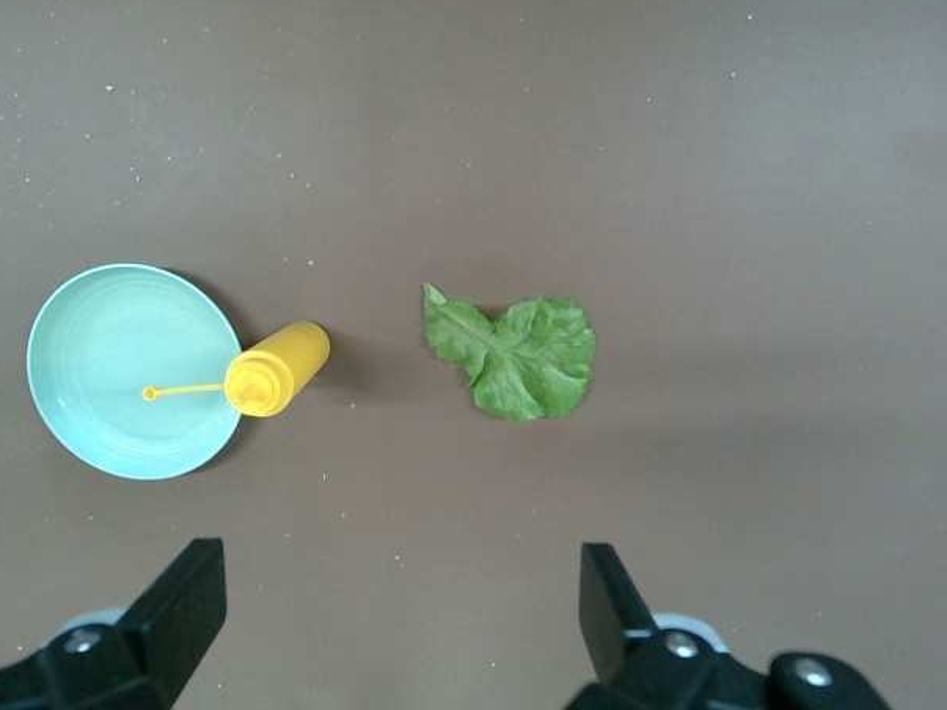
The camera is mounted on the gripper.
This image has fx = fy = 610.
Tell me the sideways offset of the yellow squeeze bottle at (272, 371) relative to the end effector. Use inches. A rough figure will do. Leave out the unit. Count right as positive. -4
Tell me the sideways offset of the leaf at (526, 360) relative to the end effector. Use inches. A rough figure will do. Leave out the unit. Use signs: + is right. +3
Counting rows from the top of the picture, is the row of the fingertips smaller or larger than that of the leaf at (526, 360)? larger
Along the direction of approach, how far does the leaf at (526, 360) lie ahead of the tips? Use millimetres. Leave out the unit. 383
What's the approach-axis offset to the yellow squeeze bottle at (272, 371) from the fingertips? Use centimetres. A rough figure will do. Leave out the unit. 24
